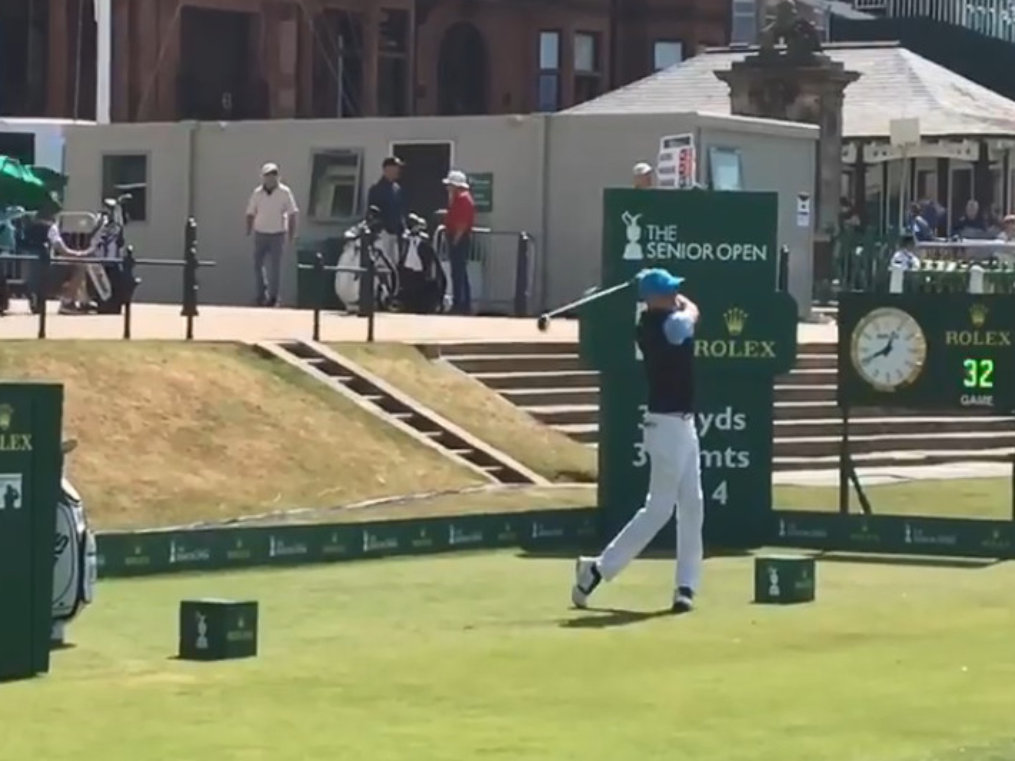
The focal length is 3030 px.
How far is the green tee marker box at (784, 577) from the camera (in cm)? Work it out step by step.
Edges: (753, 579), (816, 579)
Actual span ~ 34.6 cm
Apparent span = 816 - 753 = 63 px
Depth = focal length * actual span / apparent span = 3030 * 34.6 / 63 = 1664.1 cm
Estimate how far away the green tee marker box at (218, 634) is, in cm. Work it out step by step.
Edges: (178, 630), (258, 630)
Actual span ~ 36.6 cm
Apparent span = 258 - 178 = 80 px
Depth = focal length * actual span / apparent span = 3030 * 36.6 / 80 = 1386.2 cm
